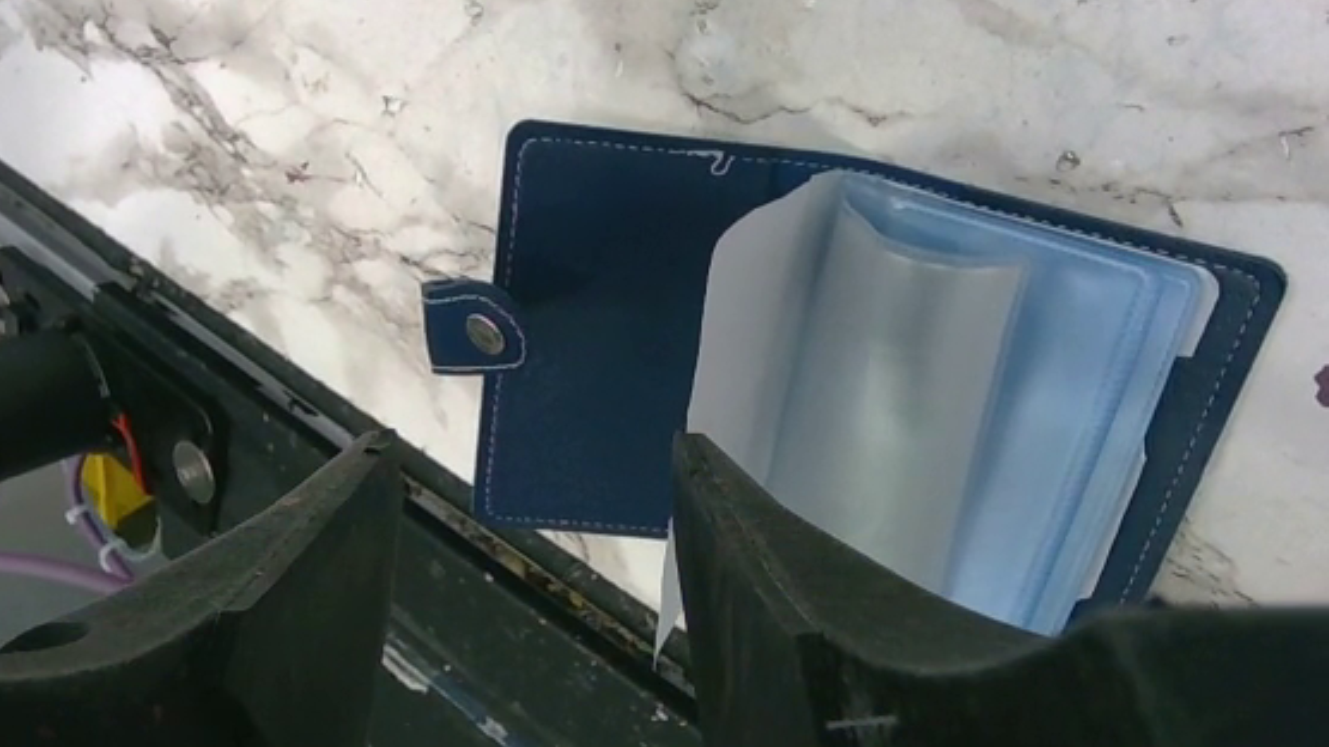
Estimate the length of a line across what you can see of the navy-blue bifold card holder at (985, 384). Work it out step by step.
Physical span ≈ 15.8 cm
Opposite edges: (424, 292), (1211, 445)
Span in pixels = √((1211 - 424)² + (445 - 292)²) = 802 px
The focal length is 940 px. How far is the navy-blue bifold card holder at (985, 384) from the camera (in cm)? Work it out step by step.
Distance from the camera = focal length × physical span / span in pixels = 940 × 15.8 / 802 = 18.5 cm
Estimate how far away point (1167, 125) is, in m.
0.170
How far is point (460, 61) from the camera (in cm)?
26.9
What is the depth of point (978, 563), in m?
0.202
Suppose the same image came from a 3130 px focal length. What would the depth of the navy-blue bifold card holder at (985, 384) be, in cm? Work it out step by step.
Distance from the camera = focal length × physical span / span in pixels = 3130 × 15.8 / 802 = 61.7 cm
